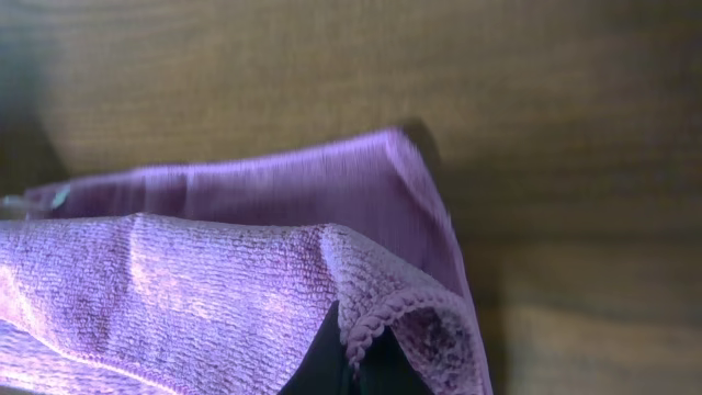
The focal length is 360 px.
**Which is farther out, the spot at (x=393, y=342) or the spot at (x=506, y=202)?**
the spot at (x=506, y=202)

**When you look at this picture and think about how far things are from the camera, which would you say is nearer, the spot at (x=653, y=232) or the spot at (x=412, y=70)?**
the spot at (x=653, y=232)

**From this vantage point, how far off is the spot at (x=121, y=87)?**
0.240 m

**how far between the spot at (x=121, y=87) and the spot at (x=412, y=70)**
0.198 m

**Next, the distance between the spot at (x=697, y=263) and the spot at (x=653, y=232).**
0.016 m

